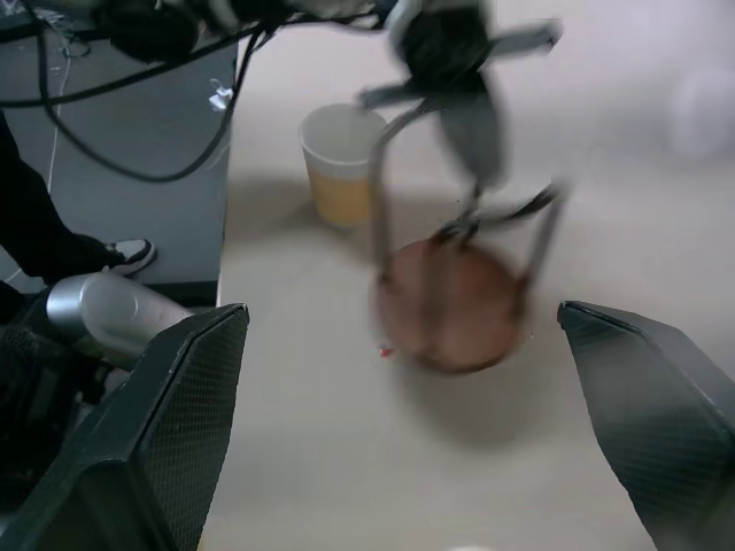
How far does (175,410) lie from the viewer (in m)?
0.065

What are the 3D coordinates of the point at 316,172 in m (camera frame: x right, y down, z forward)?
(-0.036, -0.081, 0.358)

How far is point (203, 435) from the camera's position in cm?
7.4

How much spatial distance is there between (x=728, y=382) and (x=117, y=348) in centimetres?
50.5

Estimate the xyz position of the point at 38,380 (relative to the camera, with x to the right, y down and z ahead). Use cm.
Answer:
(-27.5, 9.0, 38.0)

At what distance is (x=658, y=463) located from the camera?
0.070m

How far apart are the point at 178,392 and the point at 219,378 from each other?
1.7 cm

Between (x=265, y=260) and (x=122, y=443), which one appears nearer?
(x=122, y=443)

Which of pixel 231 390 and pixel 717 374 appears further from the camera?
pixel 231 390

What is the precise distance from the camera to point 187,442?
0.069m

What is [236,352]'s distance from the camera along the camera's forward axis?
0.094 m

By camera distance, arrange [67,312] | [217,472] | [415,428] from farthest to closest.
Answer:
[67,312], [415,428], [217,472]

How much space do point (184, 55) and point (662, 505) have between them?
34.0 centimetres

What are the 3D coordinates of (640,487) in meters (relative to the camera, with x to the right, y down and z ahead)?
(0.046, 0.035, 0.074)

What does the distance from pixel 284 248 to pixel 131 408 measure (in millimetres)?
336

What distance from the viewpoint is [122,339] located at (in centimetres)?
46.4

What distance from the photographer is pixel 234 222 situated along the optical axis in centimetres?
40.8

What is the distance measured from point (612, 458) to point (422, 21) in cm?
23.2

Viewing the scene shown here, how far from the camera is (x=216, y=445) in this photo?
3.14 inches

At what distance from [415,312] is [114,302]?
0.332 m

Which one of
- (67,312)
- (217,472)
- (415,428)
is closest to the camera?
(217,472)

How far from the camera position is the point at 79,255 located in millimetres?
1082

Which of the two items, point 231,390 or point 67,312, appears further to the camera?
point 67,312
